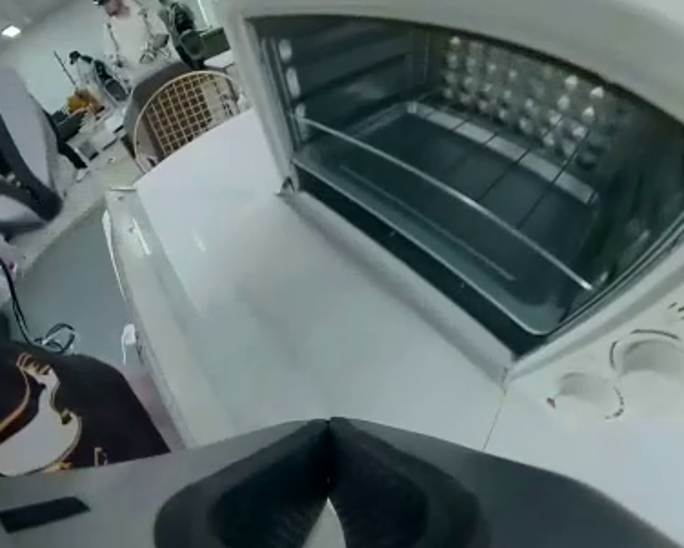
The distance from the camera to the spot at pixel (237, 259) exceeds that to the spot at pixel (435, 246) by 11.5 cm.
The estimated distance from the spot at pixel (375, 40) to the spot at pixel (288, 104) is 13.7 cm.
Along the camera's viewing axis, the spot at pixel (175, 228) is 38.8 cm out.
